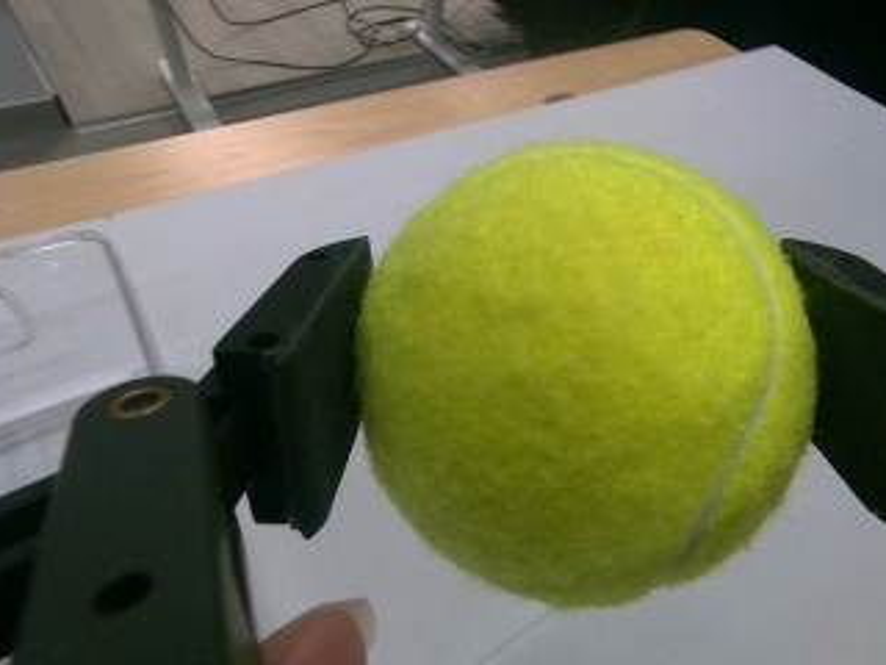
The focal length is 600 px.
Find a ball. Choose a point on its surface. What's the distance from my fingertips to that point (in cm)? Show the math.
Where the fingertips would meet: pixel (560, 306), depth ≈ 10.8 cm
Ball: pixel (585, 372), depth ≈ 7.7 cm
Ahead = object depth − fingertip depth = 7.7 − 10.8 = -3.1 cm
Right of the fingertips ≈ 0.2 cm
Down from the fingertips ≈ 1.0 cm
Total distance = √(ahead² + right² + down²) = √((-3.1)² + 0.2² + 1.0²) = 3.3 cm
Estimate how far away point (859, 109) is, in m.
0.54
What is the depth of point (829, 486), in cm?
27.0
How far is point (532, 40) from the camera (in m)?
2.08
